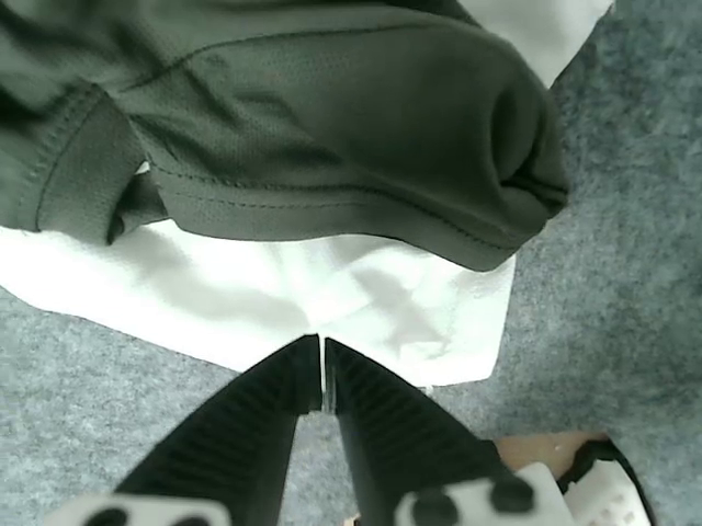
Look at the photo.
point (263, 334) distance to camera = 15 centimetres
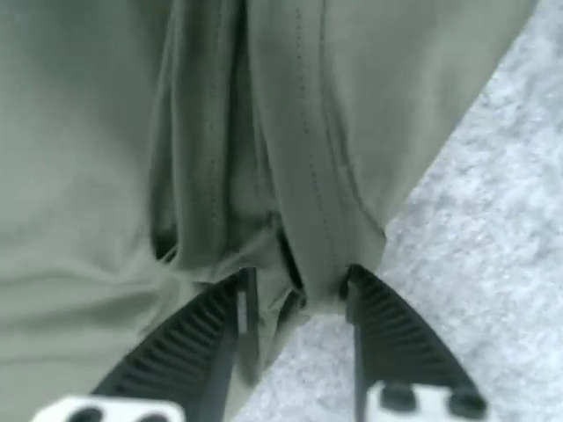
point (489, 388) distance to camera = 19 centimetres
